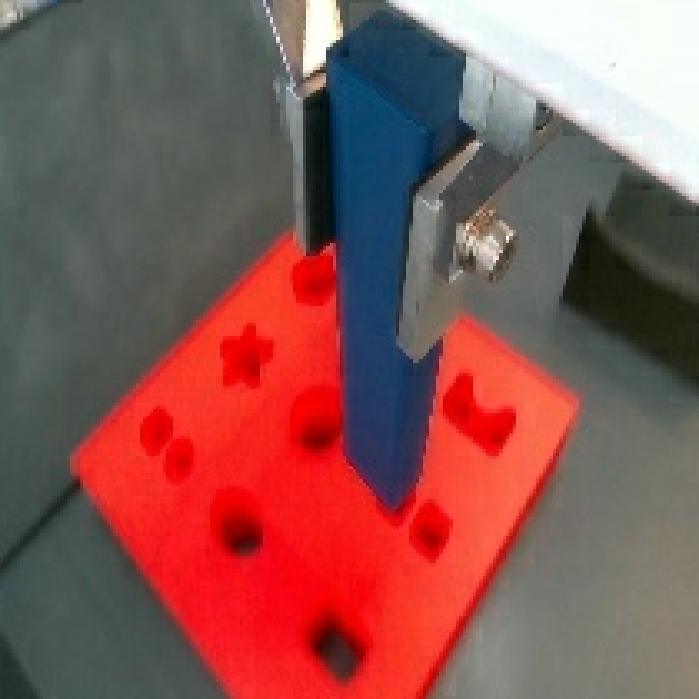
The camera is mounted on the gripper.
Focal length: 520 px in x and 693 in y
**Question:** farther from camera: the spot at (347,374) than the spot at (218,344)? Answer yes or no.
**Answer:** No.

**Question:** farther from camera: the spot at (164,677) than the spot at (141,88)? Answer yes or no.
**Answer:** No.

**Question:** Give me the depth of the spot at (660,570). Tell me briefly.
**Answer:** Close to 32.5 cm.

**Question:** Depth of the spot at (687,540) from the viewer? Tell me briefly.
**Answer:** 33.3 cm or so.

